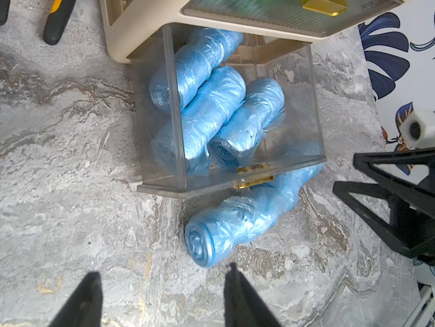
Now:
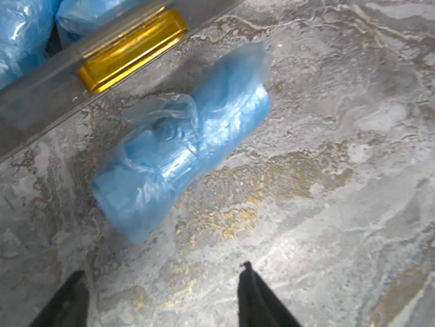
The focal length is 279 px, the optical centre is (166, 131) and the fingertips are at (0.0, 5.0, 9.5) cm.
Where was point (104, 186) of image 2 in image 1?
[211, 230]
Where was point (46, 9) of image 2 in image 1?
[216, 129]
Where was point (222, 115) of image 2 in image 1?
[264, 219]
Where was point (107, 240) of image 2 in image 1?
[177, 259]
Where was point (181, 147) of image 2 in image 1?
[243, 226]
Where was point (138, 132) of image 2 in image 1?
[231, 209]
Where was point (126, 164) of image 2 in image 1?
[223, 224]
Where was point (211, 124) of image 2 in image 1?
[259, 221]
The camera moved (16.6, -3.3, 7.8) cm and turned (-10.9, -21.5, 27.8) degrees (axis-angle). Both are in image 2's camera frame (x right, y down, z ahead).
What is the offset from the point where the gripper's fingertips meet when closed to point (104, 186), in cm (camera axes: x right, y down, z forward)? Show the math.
Match in image 1: (211, 230)
Lens distortion: small
With the camera's turn undone = (211, 230) rotated by (10.9, 21.5, -27.8) degrees = (359, 123)
Shift in x = 359 - 104 = 255 px
Pixels from centre = 359 - 166 = 193 px
Depth = (focal length · move right - pixels from centre · move ahead) / shift = (279 · 16.6 - 193 · 7.8) / 255 = (4631.4 - 1505.4) / 255 = 3126 / 255 = 12.3 cm
Right of the camera = (x - centre x) · depth / focal length = (104 - 166) · 12.3 / 279 = -2.7 cm
Down from the camera = (y - centre y) · depth / focal length = (186 - 131) · 12.3 / 279 = 2.4 cm
Offset = (right, down, depth) - fingertips = (-2.7, 2.4, 12.3) - (0.0, 5.0, 9.5) = (-2.7, -2.6, 2.8) cm
Between the fingers? no
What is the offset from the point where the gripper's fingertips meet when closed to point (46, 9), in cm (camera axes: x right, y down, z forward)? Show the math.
Match in image 1: (216, 129)
Lens distortion: small
With the camera's turn undone = (216, 129) rotated by (10.9, 21.5, -27.8) degrees = (314, 16)
Shift in x = 314 - 46 = 268 px
Pixels from centre = 314 - 166 = 148 px
Depth = (focal length · move right - pixels from centre · move ahead) / shift = (279 · 16.6 - 148 · 7.8) / 268 = (4631.4 - 1154.4) / 268 = 3477 / 268 = 13.0 cm
Right of the camera ≈ -5.6 cm
Down from the camera ≈ -5.3 cm
Offset = (right, down, depth) - fingertips = (-5.6, -5.3, 13.0) - (0.0, 5.0, 9.5) = (-5.6, -10.3, 3.5) cm
Between the fingers? no
